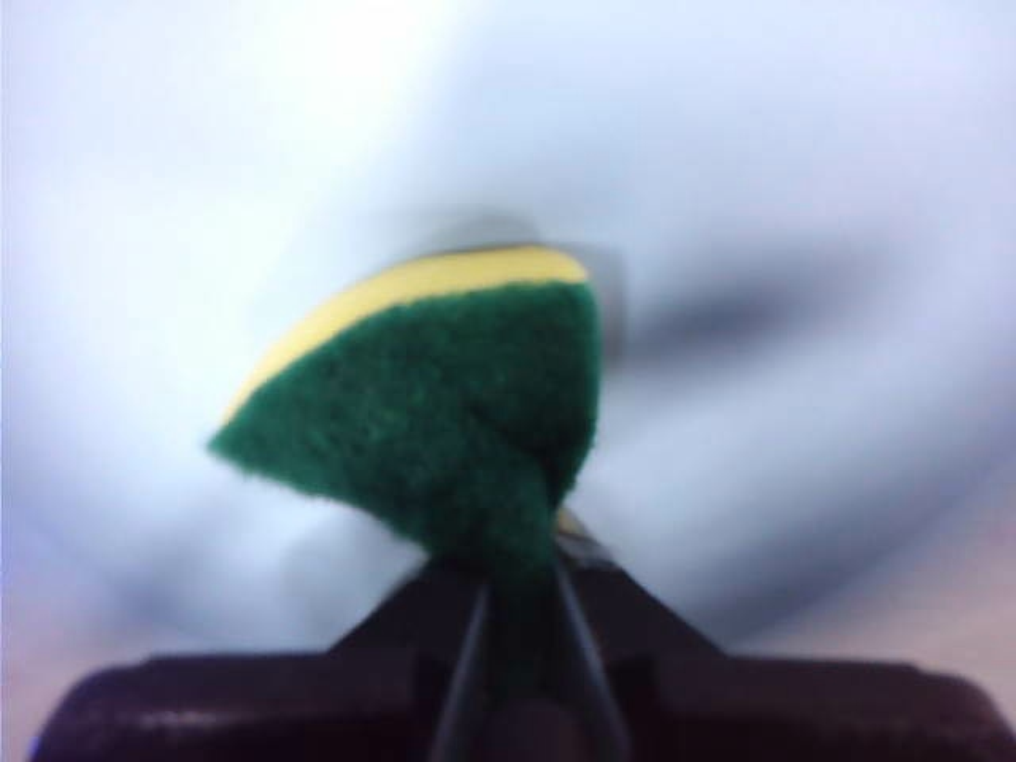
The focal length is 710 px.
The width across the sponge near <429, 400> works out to 6 centimeters.
